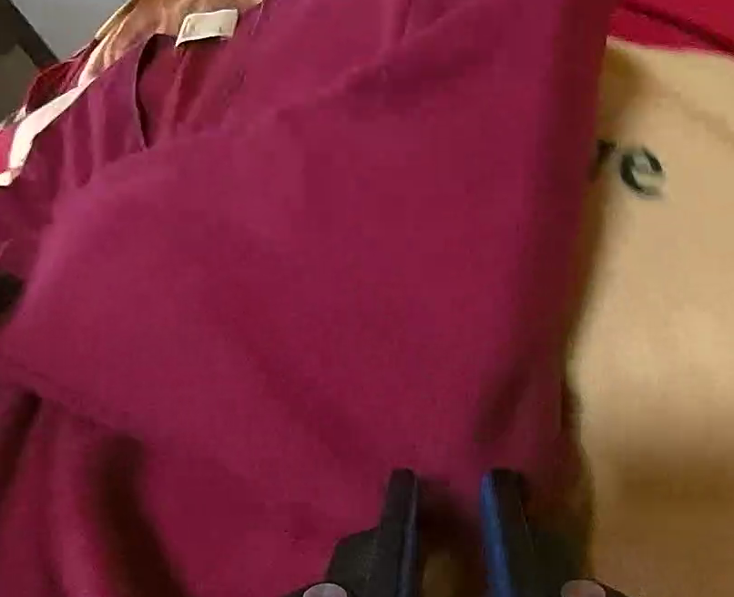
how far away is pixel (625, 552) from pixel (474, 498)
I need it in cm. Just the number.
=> 4.0
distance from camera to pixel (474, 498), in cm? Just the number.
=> 11.7
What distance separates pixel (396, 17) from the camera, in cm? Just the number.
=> 18.9
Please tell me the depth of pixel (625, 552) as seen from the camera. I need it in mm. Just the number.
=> 113
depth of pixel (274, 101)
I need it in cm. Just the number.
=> 21.6
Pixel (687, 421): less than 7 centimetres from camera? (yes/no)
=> no
